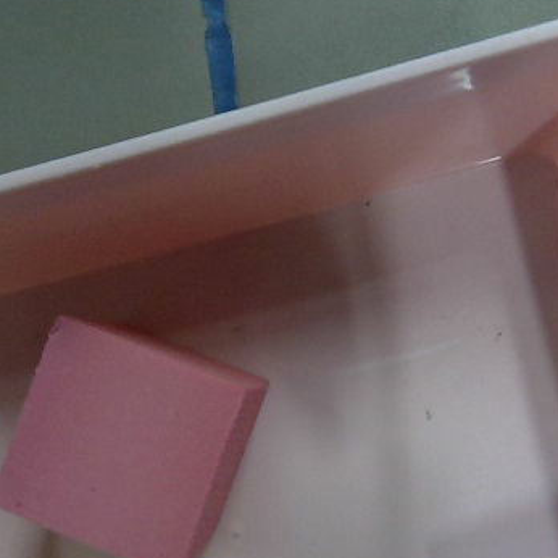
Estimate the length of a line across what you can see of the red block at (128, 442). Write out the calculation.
True span ≈ 6.4 cm
Edges: (92, 545), (163, 346)
Apparent span = √((163 − 92)² + (545 − 346)²) = 211 px
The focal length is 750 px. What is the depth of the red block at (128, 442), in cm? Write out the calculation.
Distance = focal length × true span ÷ apparent span = 750 × 6.4 ÷ 211 = 22.7 cm
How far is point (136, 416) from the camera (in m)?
0.227
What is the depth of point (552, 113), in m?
0.237
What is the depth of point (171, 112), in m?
0.289
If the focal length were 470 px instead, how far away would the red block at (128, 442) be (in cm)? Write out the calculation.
Distance = focal length × true span ÷ apparent span = 470 × 6.4 ÷ 211 = 14.3 cm
